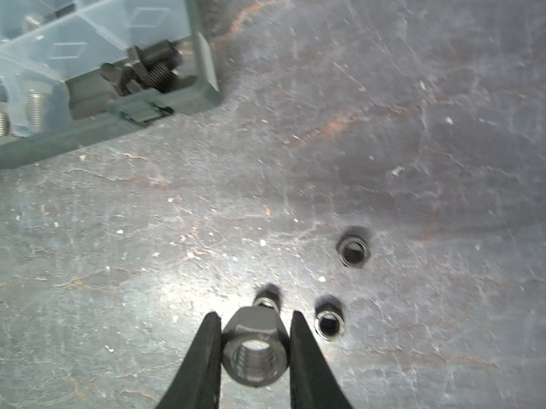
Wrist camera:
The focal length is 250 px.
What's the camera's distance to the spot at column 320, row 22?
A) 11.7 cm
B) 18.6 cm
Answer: B)
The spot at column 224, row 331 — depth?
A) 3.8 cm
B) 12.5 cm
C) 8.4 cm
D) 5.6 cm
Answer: C)
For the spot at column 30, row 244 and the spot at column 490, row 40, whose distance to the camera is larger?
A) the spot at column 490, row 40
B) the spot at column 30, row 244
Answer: B)
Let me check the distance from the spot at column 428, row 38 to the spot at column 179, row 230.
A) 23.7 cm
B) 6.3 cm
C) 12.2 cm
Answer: A)
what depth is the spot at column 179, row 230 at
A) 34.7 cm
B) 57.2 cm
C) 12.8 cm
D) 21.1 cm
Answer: D)
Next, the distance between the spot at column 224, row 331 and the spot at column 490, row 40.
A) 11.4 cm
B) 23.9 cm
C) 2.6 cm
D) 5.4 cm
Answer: B)
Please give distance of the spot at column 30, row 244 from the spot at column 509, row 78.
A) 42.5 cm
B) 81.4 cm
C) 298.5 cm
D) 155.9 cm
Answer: A)
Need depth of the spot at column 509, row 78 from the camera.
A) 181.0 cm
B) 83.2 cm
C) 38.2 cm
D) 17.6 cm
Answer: D)
